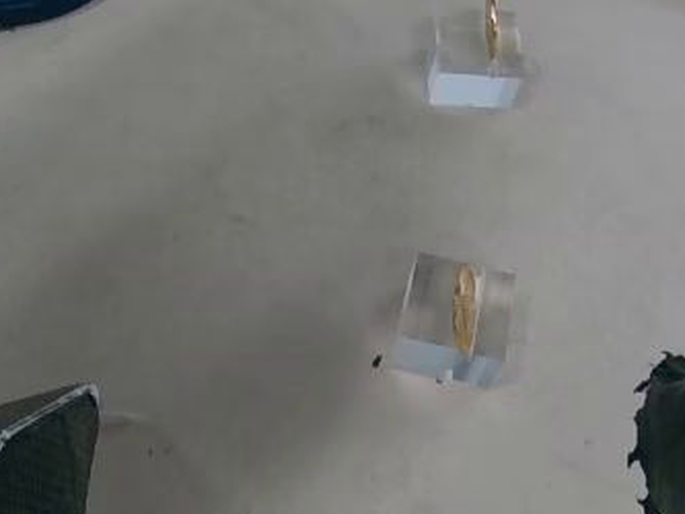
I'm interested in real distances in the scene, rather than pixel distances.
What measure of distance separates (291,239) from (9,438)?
180 mm

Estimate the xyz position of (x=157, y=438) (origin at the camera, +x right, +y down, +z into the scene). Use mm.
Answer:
(-49, 48, 210)

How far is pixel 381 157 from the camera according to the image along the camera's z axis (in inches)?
10.83

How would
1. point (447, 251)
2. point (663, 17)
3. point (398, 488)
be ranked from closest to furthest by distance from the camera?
point (398, 488)
point (447, 251)
point (663, 17)

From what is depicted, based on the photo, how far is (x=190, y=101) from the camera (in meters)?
0.282

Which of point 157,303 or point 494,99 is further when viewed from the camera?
point 494,99

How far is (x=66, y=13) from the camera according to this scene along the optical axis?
11.89 inches

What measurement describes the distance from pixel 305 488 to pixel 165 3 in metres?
0.194

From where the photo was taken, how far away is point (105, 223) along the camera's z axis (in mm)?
249

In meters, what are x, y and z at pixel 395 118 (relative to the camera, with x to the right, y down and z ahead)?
(0.018, -0.047, 0.286)

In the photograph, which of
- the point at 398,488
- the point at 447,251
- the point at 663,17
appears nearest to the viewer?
the point at 398,488

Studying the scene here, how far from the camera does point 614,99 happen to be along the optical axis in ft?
0.992

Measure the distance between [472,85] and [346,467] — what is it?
0.152 meters

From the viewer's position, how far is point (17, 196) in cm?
25.1

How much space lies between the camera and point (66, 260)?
0.240m

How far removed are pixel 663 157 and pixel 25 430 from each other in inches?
10.18

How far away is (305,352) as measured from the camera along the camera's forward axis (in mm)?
229

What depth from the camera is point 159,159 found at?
26.6 cm

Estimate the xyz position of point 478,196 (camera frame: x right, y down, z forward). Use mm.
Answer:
(43, -19, 269)

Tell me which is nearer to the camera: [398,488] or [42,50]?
[398,488]

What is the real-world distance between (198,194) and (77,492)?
0.571ft

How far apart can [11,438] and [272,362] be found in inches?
6.02
